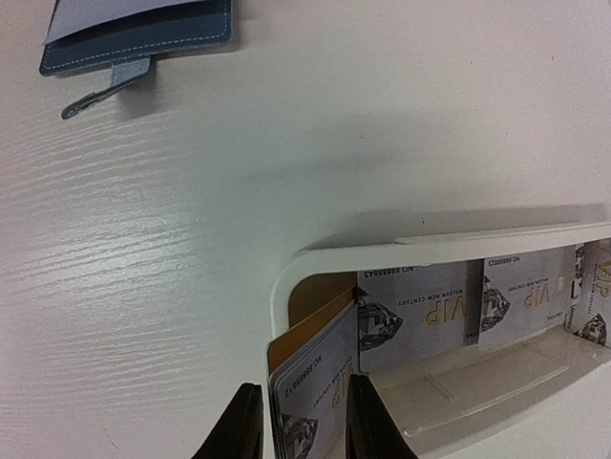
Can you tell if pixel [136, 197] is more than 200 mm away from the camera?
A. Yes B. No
B. No
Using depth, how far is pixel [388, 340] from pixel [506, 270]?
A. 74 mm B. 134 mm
A. 74 mm
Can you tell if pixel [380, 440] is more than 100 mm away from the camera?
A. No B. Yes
A. No
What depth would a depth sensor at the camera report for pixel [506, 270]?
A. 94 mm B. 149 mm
B. 149 mm
